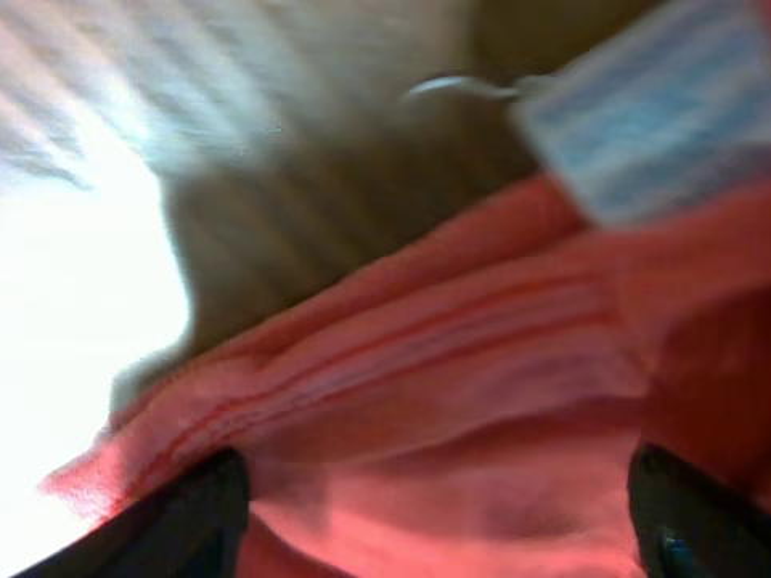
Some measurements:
Looking at the wrist feed, should the fingers be moved up or down to point at the white label?
up

fingertips to the white label, forward component along the gripper's axis only? Report lengths in cm. Leave out the unit.
1.2

Do we move right or left to line up with the white label?
right

